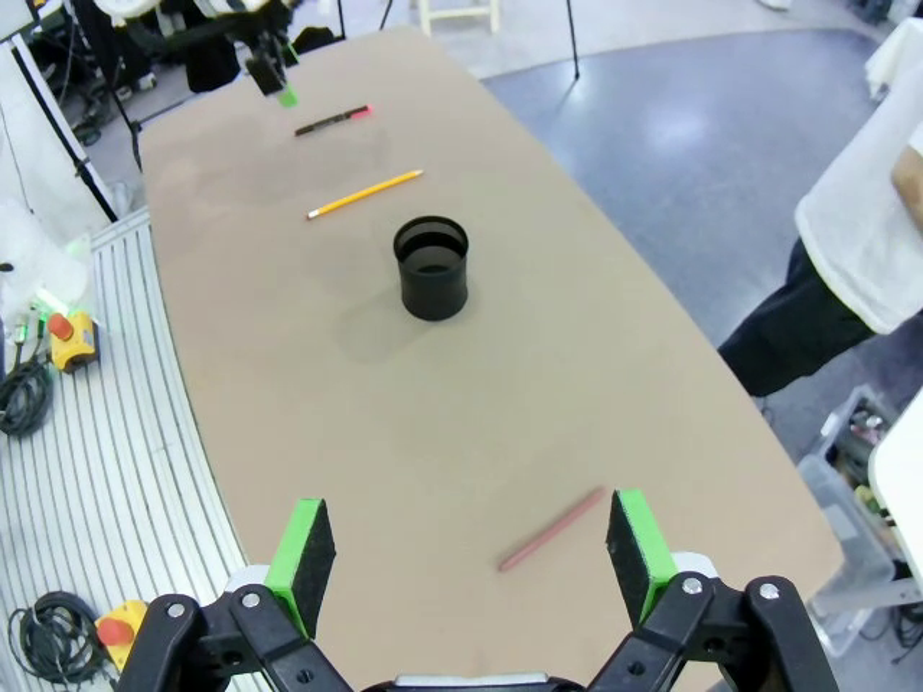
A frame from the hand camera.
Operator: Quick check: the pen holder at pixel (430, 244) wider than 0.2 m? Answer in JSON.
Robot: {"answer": false}
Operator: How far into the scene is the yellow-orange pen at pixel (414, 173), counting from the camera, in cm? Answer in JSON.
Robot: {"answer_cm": 73.3}
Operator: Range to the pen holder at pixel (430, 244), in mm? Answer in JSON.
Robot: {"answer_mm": 611}
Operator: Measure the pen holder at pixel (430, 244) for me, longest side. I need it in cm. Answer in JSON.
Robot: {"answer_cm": 12.2}
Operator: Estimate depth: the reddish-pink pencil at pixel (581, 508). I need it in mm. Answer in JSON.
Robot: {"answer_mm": 527}
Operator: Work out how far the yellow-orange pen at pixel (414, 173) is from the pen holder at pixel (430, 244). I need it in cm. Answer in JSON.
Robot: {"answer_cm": 18.5}
